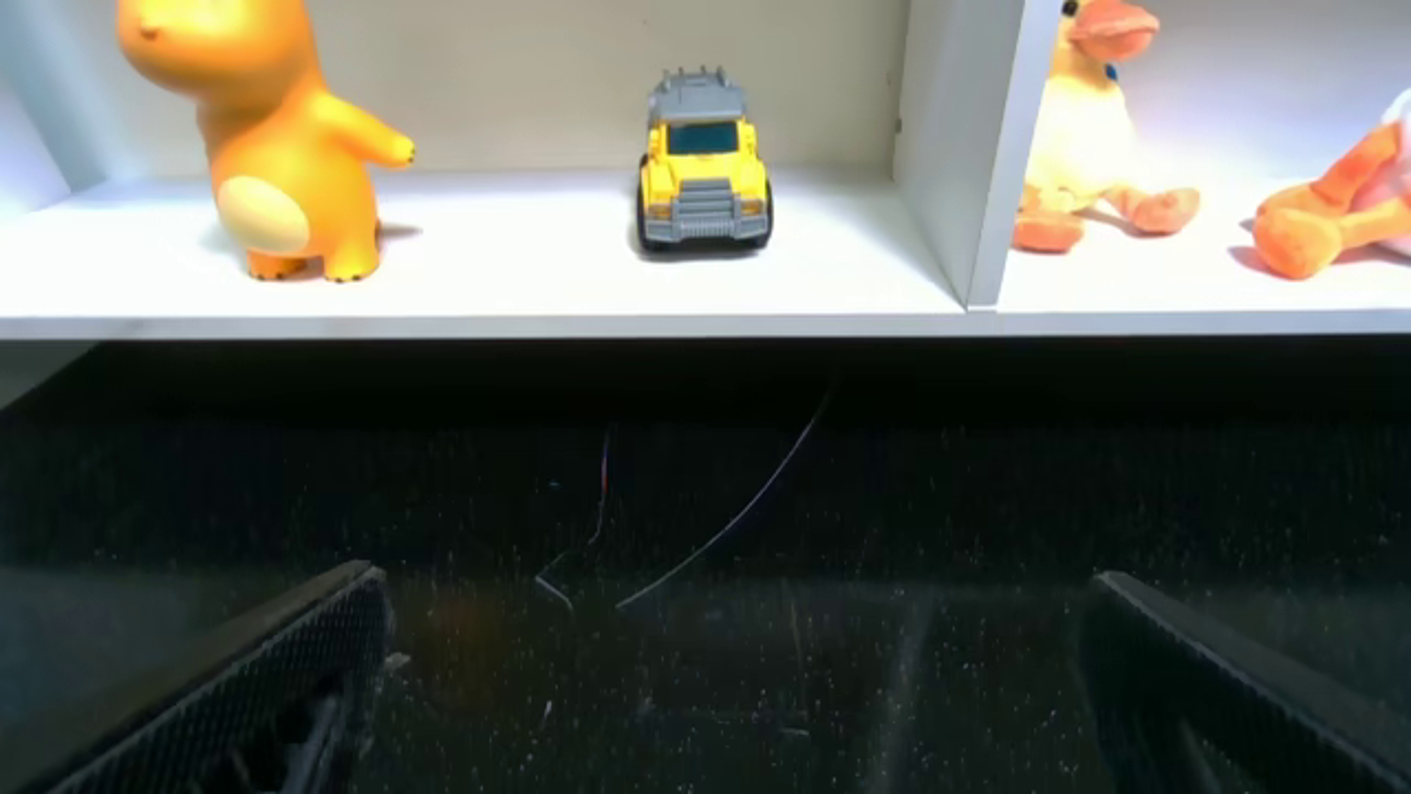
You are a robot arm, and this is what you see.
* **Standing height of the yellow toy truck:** 6.4 cm
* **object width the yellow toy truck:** 5.3 cm
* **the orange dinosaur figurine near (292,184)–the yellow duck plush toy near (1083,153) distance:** 35.1 cm
